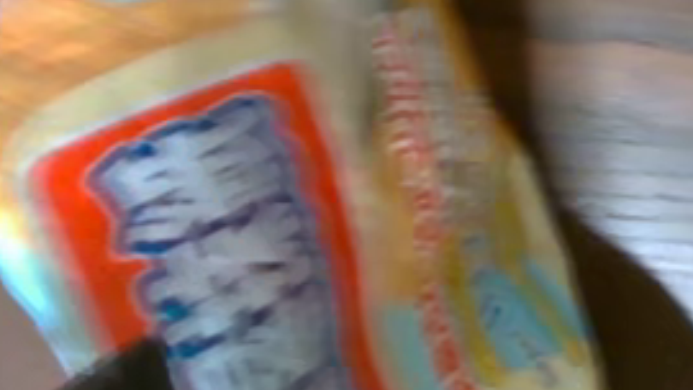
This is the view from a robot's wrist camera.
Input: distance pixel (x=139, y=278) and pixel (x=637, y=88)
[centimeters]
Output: It comes to 10.3 cm.
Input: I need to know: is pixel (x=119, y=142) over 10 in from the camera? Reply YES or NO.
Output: NO
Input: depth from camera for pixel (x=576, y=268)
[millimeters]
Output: 190 mm.
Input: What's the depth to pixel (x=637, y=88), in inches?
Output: Approximately 6.6 in.
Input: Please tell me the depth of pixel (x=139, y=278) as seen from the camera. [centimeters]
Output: Around 12.9 cm.
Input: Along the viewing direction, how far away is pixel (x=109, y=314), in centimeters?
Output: Its depth is about 13.0 cm.
